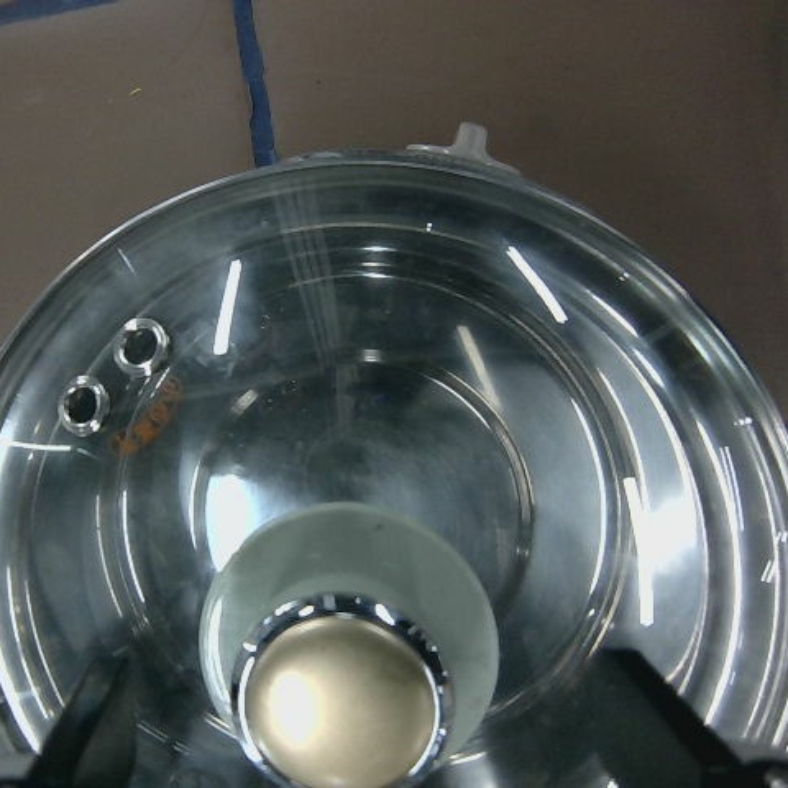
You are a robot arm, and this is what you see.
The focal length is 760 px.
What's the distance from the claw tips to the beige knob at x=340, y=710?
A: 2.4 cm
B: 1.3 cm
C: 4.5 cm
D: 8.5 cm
B
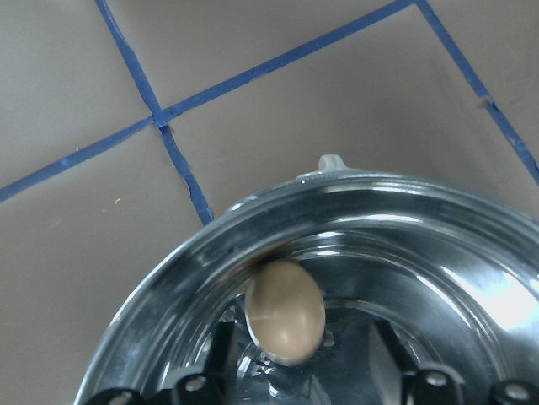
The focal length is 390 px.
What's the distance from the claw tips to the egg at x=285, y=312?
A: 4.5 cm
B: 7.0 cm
A
